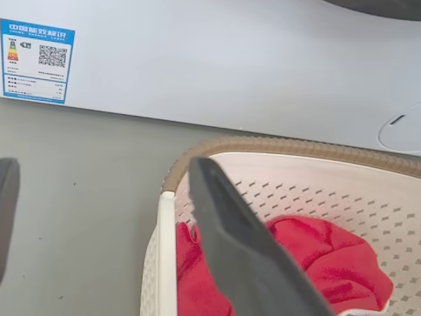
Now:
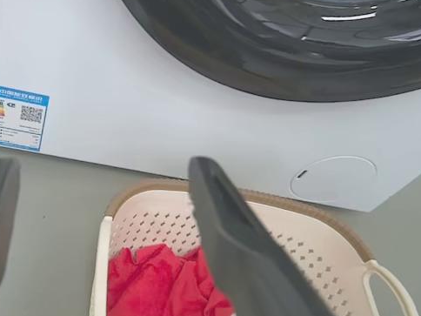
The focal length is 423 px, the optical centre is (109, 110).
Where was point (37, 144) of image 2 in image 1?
[62, 96]
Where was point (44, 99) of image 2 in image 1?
[69, 35]
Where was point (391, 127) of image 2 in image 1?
out of view
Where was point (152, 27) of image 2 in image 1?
out of view
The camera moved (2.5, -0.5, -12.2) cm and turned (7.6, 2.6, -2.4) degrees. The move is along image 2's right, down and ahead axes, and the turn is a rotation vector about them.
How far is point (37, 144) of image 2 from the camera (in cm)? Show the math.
Same point in image 1: (62, 96)
Lens distortion: small
With the camera's turn undone = (62, 96) rotated by (-7.6, -2.6, 2.4) degrees = (42, 150)
Shift in y = 150 − 144 = 6 px, too small to triangulate
Depth by eye ≈ 56.7 cm
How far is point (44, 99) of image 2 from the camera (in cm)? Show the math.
Same point in image 1: (69, 35)
Lens distortion: small
With the camera's turn undone = (69, 35) rotated by (-7.6, -2.6, 2.4) degrees = (52, 90)
Shift in y = 90 − 99 = -9 px, too small to triangulate
Depth by eye ≈ 50.2 cm
